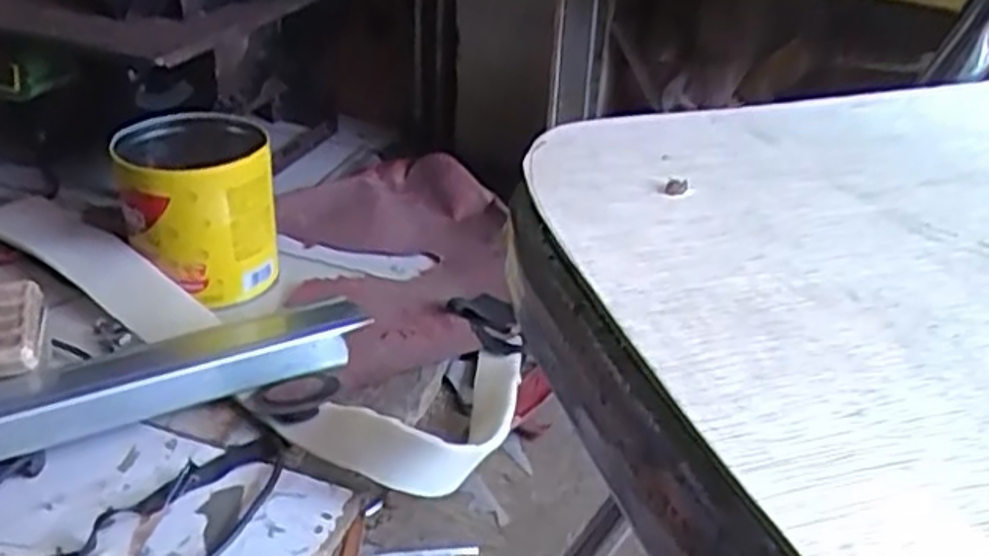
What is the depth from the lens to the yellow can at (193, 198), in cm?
92.9
